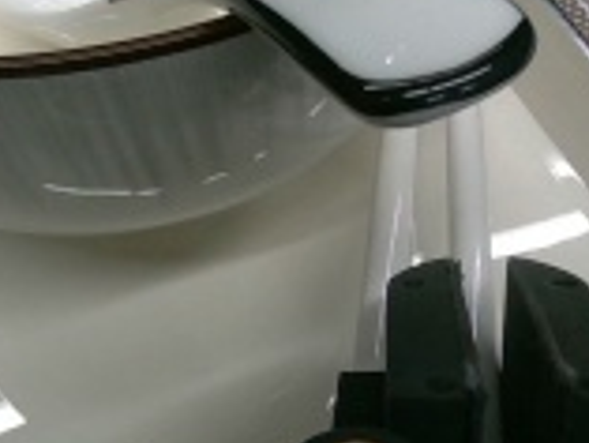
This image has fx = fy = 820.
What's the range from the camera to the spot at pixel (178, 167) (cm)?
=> 10.0 cm.
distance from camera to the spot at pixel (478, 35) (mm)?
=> 63 mm.
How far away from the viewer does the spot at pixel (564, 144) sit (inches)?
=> 6.1 in.
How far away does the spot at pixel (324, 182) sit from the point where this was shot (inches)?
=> 6.1 in.
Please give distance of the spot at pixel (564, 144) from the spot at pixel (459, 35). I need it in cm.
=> 10.1 cm.
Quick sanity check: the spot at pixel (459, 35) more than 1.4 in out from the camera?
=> Yes.
